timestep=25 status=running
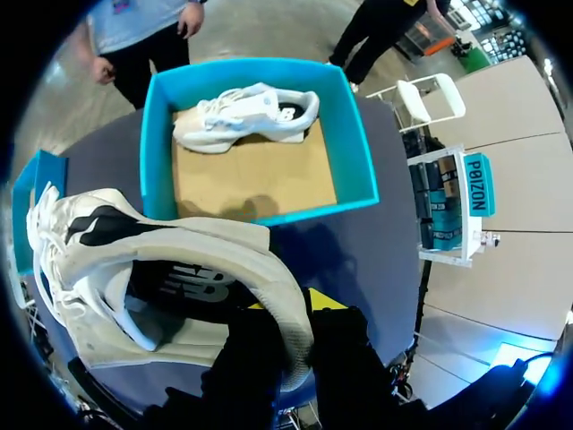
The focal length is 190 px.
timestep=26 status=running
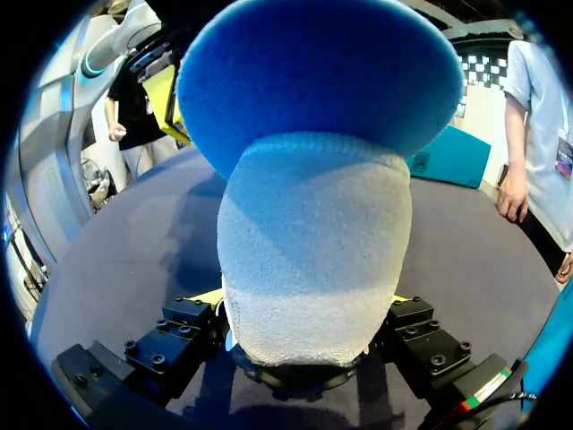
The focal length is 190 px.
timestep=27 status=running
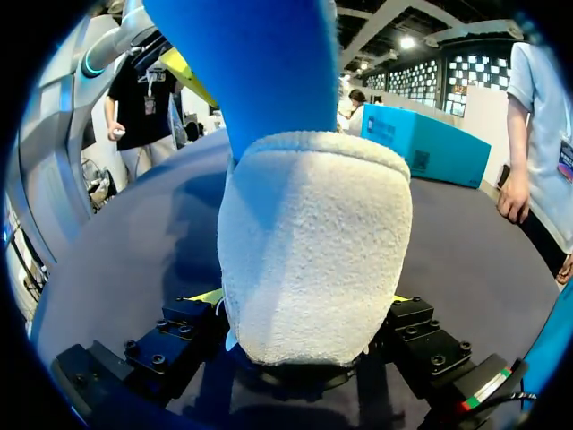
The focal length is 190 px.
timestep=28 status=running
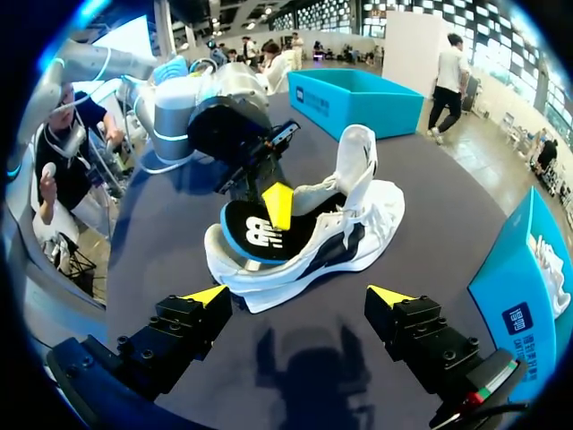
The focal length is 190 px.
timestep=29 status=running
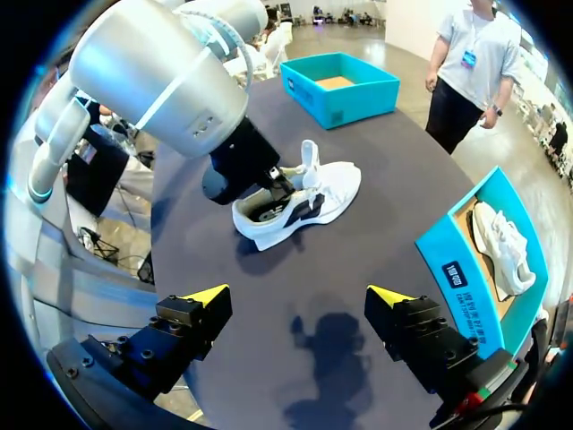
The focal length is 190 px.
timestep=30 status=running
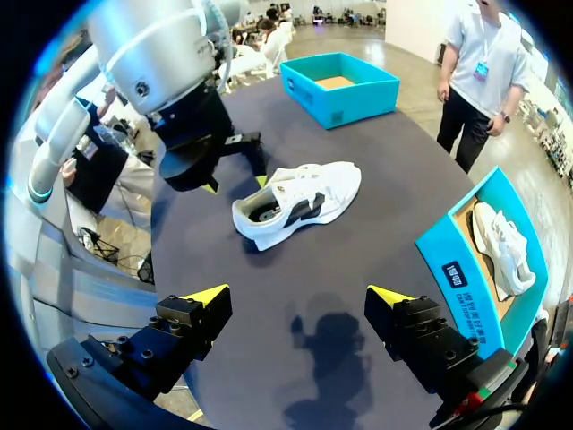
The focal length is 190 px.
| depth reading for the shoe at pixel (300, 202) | 0.34 m |
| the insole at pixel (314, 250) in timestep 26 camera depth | 0.05 m |
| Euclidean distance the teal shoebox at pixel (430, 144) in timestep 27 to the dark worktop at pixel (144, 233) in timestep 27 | 0.53 m |
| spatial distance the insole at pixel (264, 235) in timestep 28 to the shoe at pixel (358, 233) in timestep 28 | 0.11 m |
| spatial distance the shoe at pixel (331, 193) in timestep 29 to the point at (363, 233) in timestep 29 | 0.11 m |
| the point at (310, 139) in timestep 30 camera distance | 0.52 m |
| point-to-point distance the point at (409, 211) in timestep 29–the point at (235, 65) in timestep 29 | 1.72 m |
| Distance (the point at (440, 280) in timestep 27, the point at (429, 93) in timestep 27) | 7.13 m |
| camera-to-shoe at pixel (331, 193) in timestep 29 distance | 0.37 m |
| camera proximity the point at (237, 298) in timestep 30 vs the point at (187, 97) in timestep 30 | The point at (187, 97) in timestep 30 |
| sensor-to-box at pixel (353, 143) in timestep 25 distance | 0.34 m |
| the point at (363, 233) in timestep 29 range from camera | 0.39 m |
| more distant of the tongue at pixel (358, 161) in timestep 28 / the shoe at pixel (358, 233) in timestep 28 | The shoe |
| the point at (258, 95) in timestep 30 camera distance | 0.70 m |
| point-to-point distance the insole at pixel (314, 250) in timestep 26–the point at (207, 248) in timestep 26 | 0.16 m |
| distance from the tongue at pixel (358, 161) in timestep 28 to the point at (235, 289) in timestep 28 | 0.18 m |
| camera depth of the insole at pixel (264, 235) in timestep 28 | 0.17 m |
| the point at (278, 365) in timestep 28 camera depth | 0.18 m |
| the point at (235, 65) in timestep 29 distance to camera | 1.15 m |
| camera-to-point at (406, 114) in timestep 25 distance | 1.65 m |
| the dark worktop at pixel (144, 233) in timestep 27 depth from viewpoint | 0.18 m |
